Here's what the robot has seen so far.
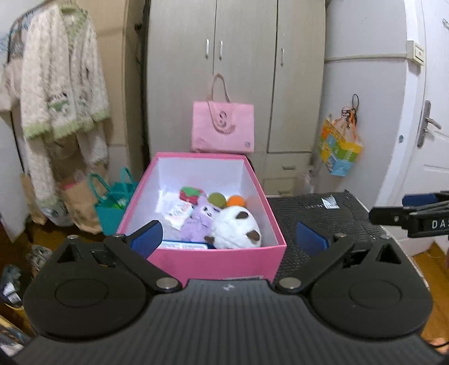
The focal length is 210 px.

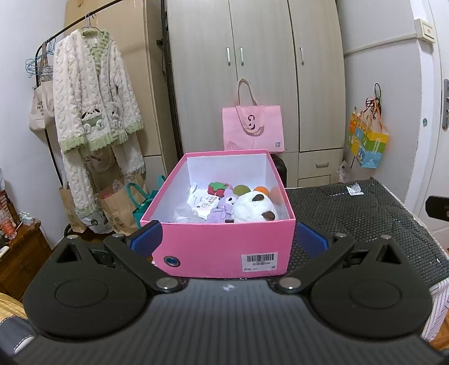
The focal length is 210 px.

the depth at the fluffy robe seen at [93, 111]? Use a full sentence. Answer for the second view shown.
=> The depth of the fluffy robe seen at [93, 111] is 0.808 m.
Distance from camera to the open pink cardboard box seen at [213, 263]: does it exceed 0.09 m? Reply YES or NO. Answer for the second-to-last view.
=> YES
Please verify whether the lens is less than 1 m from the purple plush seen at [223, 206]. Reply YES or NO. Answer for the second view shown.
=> YES
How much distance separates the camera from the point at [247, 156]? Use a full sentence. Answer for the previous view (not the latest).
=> Measured from the camera, the point at [247, 156] is 1.258 m away.
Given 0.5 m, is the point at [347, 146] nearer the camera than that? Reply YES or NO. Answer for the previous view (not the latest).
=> NO
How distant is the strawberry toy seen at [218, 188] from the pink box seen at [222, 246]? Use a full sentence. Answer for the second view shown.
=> The distance from the pink box seen at [222, 246] to the strawberry toy seen at [218, 188] is 0.229 m.
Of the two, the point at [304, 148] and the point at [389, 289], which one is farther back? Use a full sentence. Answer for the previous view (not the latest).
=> As for the point at [304, 148] and the point at [389, 289], the farther away is the point at [304, 148].
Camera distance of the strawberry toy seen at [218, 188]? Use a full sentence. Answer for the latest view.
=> The distance from the camera to the strawberry toy seen at [218, 188] is 0.478 m.
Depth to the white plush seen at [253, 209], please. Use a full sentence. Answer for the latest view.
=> From where the picture was taken, the white plush seen at [253, 209] is about 0.303 m away.
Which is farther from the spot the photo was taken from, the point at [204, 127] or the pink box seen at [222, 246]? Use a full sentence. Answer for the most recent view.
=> Of the point at [204, 127] and the pink box seen at [222, 246], the camera is farther from the point at [204, 127].
